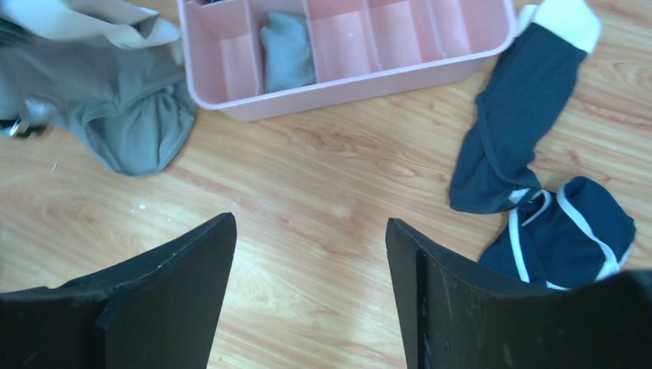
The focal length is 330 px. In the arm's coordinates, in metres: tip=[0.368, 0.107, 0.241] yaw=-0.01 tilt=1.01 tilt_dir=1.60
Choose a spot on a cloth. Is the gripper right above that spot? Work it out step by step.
Cloth: pixel (284, 36)
Where the gripper would land: (334, 224)
Error right in the picture: about -0.050 m
Error up in the picture: about 0.201 m
Picture right, in the arm's axes = (cos(yaw), sin(yaw)) = (cos(-0.01), sin(-0.01)) = (1.000, -0.010)
Picture up, in the arm's axes = (-sin(yaw), cos(yaw)) = (0.010, 1.000)
Move = error right * picture right + error up * picture up = -0.050 * (1.000, -0.010) + 0.201 * (0.010, 1.000) = (-0.048, 0.202) m
Goal = tip + move = (0.368, 0.107) + (-0.048, 0.202) = (0.320, 0.309) m
Distance to move = sqrt((-0.048)^2 + 0.202^2) = 0.208 m
Lined up (within 0.02 m)? 0.208 >= 0.02, so no
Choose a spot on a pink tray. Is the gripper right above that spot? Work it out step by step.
Pink tray: pixel (394, 46)
Where the gripper would land: (334, 224)
Error right in the picture: about 0.073 m
Error up in the picture: about 0.204 m
Picture right, in the arm's axes = (cos(yaw), sin(yaw)) = (cos(-0.01), sin(-0.01)) = (1.000, -0.010)
Picture up, in the arm's axes = (-sin(yaw), cos(yaw)) = (0.010, 1.000)
Move = error right * picture right + error up * picture up = 0.073 * (1.000, -0.010) + 0.204 * (0.010, 1.000) = (0.075, 0.203) m
Goal = tip + move = (0.368, 0.107) + (0.075, 0.203) = (0.443, 0.310) m
Distance to move = sqrt(0.075^2 + 0.203^2) = 0.216 m
Lined up (within 0.02 m)? 0.216 >= 0.02, so no
